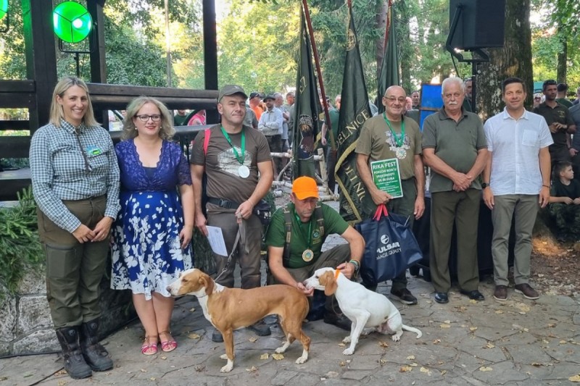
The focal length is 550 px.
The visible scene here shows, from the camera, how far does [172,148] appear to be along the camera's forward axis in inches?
165

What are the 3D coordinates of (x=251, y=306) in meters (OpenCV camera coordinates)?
(-0.27, 0.80, 3.87)

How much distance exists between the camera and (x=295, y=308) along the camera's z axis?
12.8 feet

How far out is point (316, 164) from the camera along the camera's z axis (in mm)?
12344

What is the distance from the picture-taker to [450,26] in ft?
21.1

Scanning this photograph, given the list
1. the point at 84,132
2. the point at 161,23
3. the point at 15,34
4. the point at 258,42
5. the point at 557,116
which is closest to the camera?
the point at 84,132

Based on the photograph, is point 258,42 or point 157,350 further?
point 258,42

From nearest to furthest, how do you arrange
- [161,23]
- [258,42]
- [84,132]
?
[84,132]
[161,23]
[258,42]

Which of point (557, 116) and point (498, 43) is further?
point (557, 116)

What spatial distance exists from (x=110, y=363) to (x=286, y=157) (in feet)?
28.5

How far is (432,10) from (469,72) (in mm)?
3806

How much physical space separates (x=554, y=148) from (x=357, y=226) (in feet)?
16.2

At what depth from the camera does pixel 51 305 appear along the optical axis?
151 inches

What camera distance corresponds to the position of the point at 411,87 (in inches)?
858

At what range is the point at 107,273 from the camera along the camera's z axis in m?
4.39

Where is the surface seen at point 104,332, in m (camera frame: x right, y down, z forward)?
(-1.52, 1.14, 4.52)

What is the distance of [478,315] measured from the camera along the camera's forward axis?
190 inches

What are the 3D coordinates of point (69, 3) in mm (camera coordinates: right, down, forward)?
(-2934, -2523, 7359)

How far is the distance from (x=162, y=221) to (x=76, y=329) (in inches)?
37.9

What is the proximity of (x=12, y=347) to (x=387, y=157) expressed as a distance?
11.2 feet

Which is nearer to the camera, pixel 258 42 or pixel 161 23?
pixel 161 23

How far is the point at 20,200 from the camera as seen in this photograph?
4.24 m

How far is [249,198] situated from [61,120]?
147 cm
